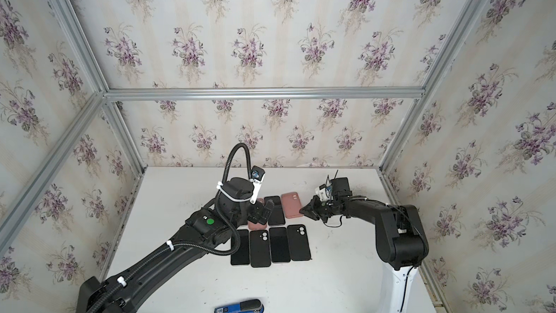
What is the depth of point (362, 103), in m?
1.068
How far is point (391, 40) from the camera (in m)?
0.885
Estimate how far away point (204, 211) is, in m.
0.557
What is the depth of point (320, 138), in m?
1.186
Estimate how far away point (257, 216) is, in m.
0.686
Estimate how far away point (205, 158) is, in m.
1.243
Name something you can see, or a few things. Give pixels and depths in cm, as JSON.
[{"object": "blue black stapler", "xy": [246, 307], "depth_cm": 78.3}]
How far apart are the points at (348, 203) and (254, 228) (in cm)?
38.7
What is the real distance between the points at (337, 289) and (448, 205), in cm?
49.2
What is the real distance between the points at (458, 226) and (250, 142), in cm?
85.5
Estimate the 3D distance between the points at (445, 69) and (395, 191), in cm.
53.4
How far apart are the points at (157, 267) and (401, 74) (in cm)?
105.2
